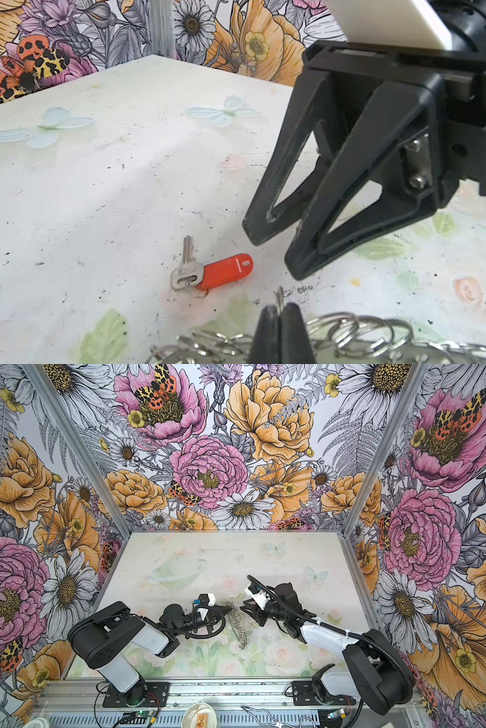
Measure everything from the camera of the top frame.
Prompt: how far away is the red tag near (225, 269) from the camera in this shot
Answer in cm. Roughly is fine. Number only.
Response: 27

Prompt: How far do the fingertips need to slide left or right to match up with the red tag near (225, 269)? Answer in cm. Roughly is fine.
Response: 4 to the left

